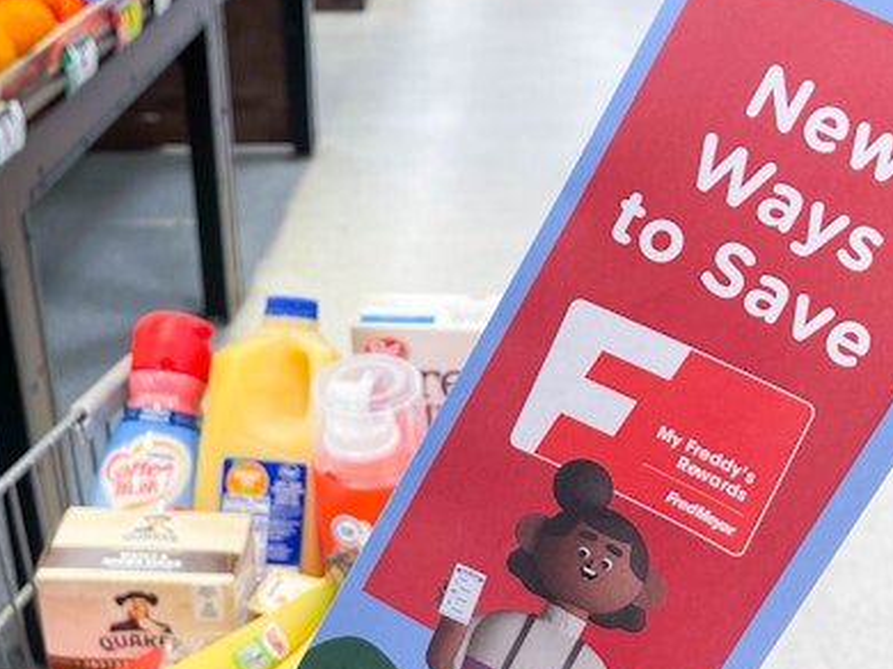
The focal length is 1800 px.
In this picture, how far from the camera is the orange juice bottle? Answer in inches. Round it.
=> 53
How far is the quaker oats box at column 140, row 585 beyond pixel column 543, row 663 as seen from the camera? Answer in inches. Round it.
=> 16
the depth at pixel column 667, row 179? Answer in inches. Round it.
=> 28
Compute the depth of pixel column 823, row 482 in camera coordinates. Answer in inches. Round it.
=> 28
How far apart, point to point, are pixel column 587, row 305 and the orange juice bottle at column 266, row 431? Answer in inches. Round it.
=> 25
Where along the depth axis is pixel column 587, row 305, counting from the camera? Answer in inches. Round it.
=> 28
